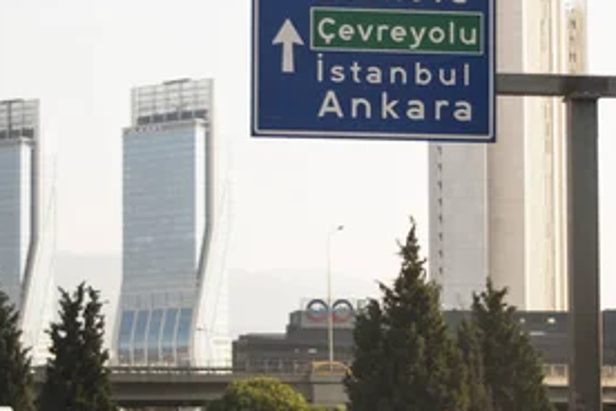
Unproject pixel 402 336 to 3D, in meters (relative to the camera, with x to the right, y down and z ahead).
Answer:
(3.76, 5.17, 79.50)

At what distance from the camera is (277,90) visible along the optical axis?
24732mm

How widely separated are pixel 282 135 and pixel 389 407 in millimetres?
54228

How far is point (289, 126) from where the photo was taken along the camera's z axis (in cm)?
2471

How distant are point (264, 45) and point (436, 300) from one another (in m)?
55.6

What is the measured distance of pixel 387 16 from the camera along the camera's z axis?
25123 millimetres

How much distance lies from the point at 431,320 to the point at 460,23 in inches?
2162

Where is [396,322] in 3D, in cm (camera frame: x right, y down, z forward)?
(350, 465, 7969)

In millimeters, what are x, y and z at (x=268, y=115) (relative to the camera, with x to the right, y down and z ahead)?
(-479, -1110, 24688)

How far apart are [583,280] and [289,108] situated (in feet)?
14.7

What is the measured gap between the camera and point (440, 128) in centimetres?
2492

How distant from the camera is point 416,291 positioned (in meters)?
79.2

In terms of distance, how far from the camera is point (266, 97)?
2469cm

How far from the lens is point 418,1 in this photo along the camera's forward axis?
83.0ft

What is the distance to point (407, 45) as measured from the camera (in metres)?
25.1

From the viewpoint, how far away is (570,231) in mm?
26103

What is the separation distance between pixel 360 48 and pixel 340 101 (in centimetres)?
74

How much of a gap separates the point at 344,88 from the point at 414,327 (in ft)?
181
